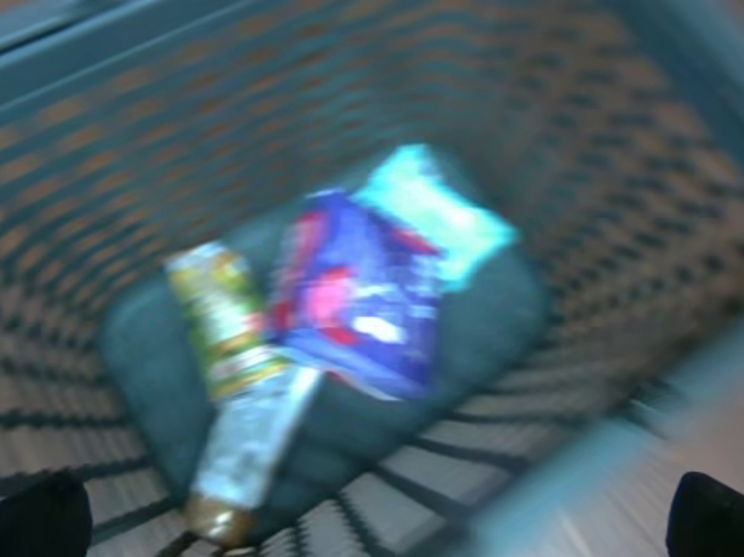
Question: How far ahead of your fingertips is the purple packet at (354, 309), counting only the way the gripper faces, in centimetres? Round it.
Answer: 29 centimetres.

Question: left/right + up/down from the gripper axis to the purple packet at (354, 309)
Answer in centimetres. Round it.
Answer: You'd move 1 centimetre left and 10 centimetres down.

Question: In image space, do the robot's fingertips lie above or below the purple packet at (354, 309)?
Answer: The robot's fingertips appear below the purple packet at (354, 309) in the picture.

